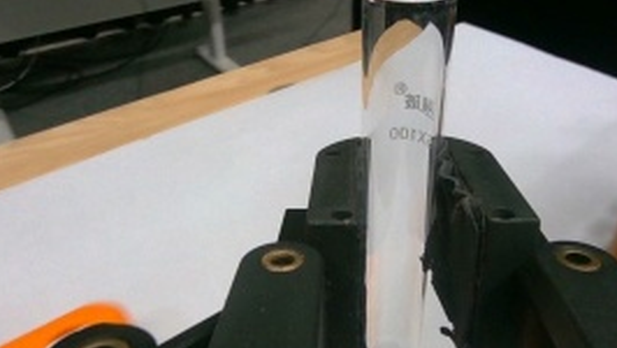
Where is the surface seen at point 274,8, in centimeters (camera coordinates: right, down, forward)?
(-15.6, -79.2, 241.2)

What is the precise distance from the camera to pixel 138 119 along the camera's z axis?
0.468 metres

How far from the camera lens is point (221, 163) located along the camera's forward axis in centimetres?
37.8

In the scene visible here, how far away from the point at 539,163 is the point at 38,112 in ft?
5.503

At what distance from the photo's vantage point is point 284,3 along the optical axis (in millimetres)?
2470

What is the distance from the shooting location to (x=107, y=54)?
2.018 m

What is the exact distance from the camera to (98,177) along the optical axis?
1.206 ft

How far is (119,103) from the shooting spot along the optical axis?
5.653ft

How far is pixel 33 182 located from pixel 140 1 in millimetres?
1509

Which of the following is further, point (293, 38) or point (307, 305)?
point (293, 38)

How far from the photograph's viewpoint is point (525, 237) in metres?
0.070

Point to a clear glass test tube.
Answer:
(407,165)

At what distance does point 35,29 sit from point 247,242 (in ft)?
5.076

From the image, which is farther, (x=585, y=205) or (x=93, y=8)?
(x=93, y=8)

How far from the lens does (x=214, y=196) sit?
348 millimetres

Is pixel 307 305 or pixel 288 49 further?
pixel 288 49

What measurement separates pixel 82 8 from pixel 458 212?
69.80 inches

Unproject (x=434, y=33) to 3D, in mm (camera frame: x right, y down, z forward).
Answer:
(17, -19, 66)
